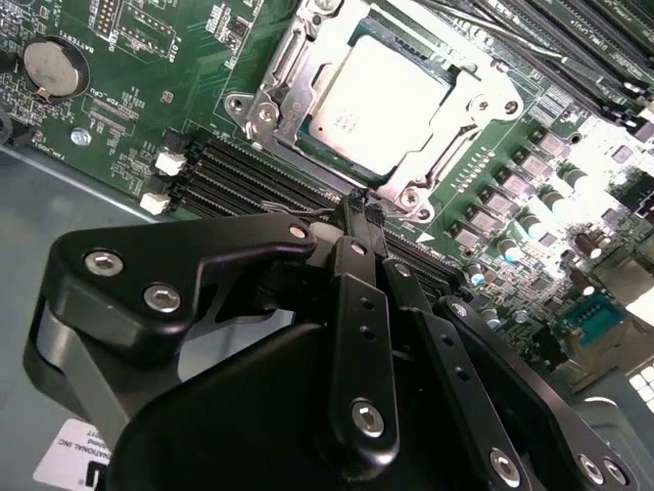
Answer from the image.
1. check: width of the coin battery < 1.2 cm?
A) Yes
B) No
B
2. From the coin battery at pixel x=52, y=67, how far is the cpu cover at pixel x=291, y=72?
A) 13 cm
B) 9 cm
B
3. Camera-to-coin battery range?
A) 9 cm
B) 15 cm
B
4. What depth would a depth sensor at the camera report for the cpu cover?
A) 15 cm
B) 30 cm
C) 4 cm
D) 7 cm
A
